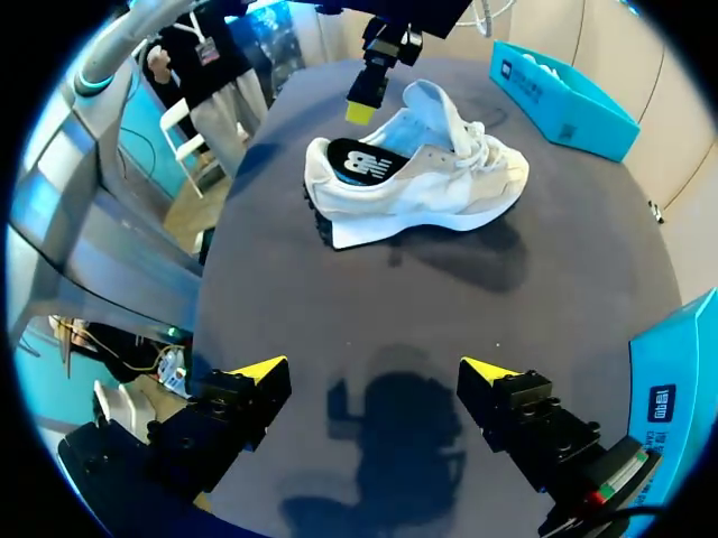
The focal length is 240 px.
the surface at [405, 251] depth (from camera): 27.4 cm
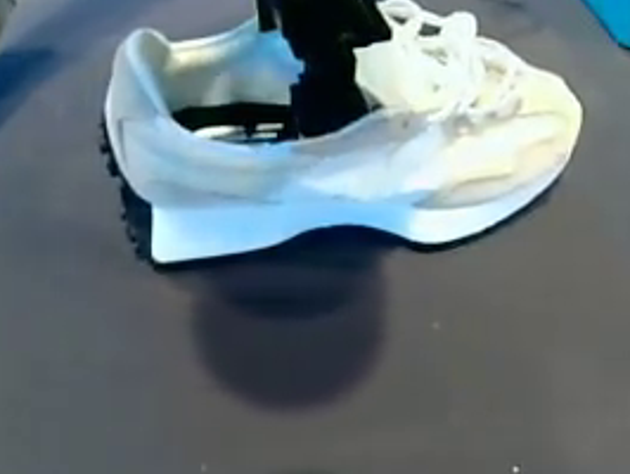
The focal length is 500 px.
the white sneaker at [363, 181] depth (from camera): 24.3 cm
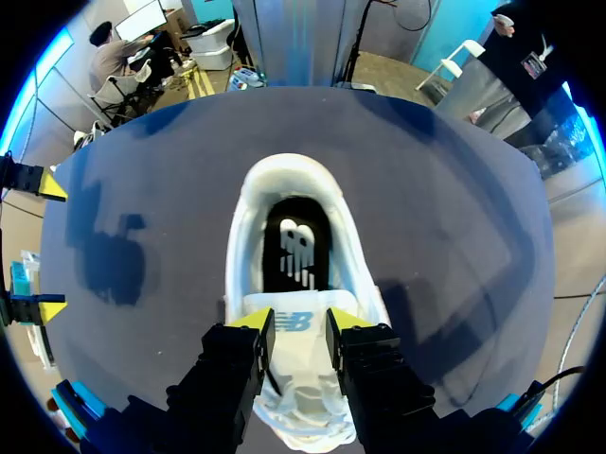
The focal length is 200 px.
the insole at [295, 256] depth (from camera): 16.0 cm
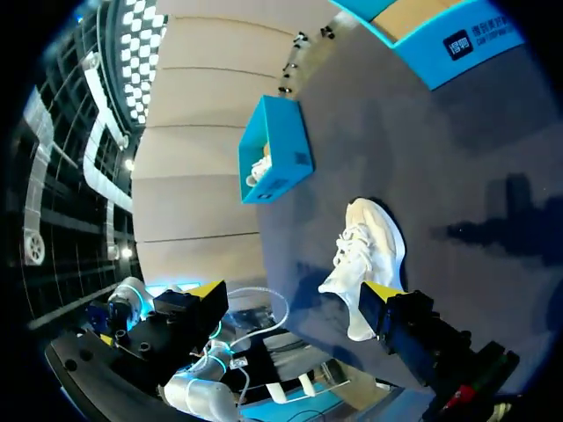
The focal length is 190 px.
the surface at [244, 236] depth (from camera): 206.8 cm
